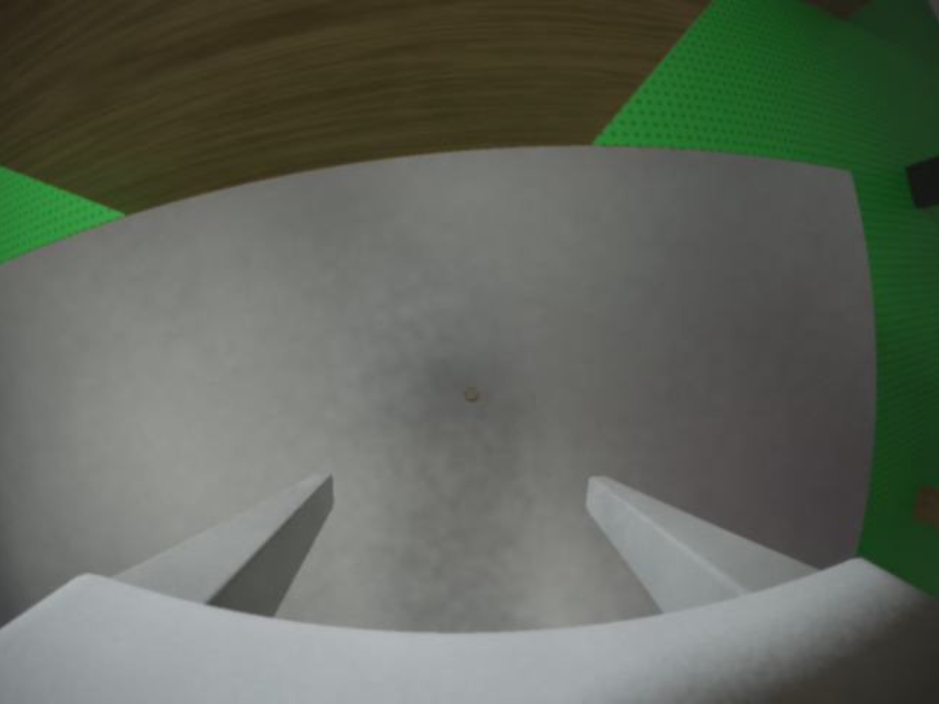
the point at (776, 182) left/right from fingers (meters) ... 0.304 right
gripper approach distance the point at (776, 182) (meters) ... 0.160
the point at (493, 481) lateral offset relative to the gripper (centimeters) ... 3.2 right
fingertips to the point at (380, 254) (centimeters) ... 19.8
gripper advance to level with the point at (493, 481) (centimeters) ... 15.5
